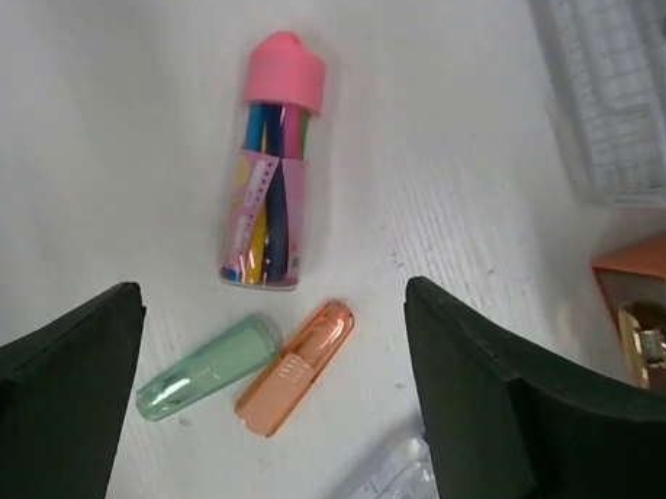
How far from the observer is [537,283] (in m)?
0.332

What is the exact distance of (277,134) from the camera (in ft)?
0.940

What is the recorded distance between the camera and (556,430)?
68 millimetres

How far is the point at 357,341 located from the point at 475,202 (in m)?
0.103

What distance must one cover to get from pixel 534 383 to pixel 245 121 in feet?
0.879

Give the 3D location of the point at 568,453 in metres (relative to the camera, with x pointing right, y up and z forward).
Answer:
(0.026, -0.022, 0.066)

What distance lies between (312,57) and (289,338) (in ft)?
0.507

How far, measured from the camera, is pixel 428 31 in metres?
0.325

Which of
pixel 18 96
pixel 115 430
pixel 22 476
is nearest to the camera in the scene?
pixel 22 476

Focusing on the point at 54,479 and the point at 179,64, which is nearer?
the point at 54,479

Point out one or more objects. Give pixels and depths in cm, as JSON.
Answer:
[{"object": "green capsule", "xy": [208, 369], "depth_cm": 31.4}, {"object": "tube", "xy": [267, 164], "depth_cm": 28.5}]

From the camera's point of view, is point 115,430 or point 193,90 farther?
point 193,90

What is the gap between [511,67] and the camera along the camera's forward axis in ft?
1.076

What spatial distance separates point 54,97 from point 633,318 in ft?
1.095

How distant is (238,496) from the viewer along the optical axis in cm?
32.9

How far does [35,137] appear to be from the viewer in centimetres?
31.8

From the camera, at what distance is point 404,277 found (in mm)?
329

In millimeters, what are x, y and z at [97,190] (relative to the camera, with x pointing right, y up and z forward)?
(-136, 34, 321)
